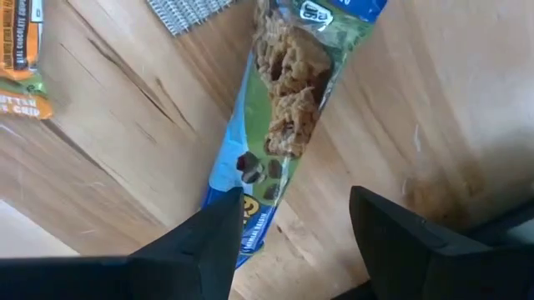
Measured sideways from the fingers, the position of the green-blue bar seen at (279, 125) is 0.8 cm to the left.
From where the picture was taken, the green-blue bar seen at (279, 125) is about 9.5 cm away.
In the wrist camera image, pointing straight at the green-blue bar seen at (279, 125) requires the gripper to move up.
